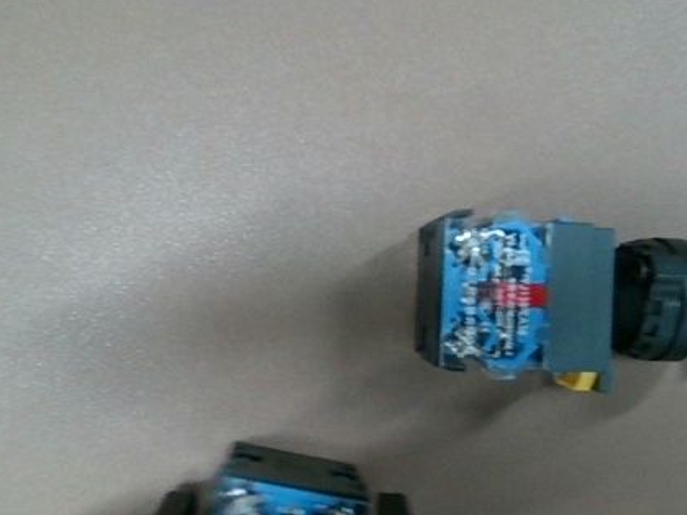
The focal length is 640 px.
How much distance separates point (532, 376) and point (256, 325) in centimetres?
7.4

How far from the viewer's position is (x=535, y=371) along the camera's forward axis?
0.168 metres

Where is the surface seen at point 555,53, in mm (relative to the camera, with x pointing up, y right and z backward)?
(54, 56, -173)

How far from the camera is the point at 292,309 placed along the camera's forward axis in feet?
0.534

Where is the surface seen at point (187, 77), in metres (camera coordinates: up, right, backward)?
(0.045, -0.040, -0.162)

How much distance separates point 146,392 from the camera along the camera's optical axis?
0.519ft

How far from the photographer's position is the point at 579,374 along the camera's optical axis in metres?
0.145

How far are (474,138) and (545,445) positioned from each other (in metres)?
0.084

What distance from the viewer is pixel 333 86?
0.166 m

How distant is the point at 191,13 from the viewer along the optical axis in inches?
6.42

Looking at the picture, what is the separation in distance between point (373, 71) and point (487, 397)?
0.091 m

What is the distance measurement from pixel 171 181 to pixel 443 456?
10.0 cm

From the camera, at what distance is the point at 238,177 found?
0.163m

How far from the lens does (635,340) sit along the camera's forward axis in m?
0.144

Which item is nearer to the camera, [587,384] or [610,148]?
[587,384]

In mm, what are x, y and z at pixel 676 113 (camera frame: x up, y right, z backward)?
(39, 90, -176)

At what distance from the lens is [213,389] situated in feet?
0.524

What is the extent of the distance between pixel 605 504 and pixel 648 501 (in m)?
0.012

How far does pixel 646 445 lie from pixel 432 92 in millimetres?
111

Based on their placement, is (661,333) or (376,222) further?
(376,222)
